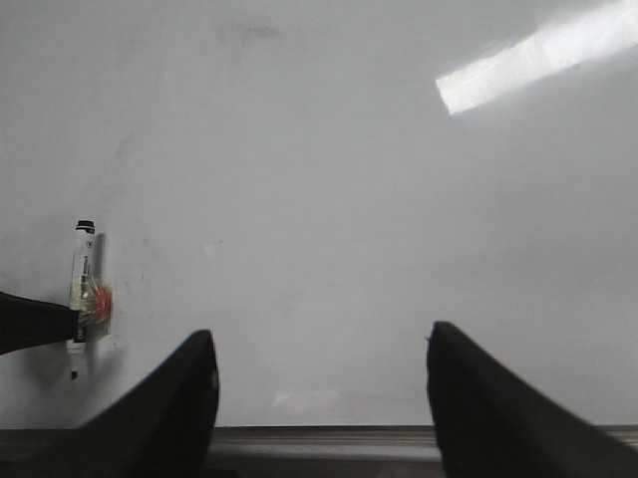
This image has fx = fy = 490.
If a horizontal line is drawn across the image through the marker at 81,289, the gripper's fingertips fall below it.
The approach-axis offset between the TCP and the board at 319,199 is 243 millimeters.
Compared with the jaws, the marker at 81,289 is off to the left.
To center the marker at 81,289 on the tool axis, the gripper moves 208 millimeters left and 130 millimeters down.
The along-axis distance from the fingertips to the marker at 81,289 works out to 289 millimeters.
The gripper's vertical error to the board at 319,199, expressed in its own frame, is 35 millimeters down.
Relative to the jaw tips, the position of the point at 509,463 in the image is lower.
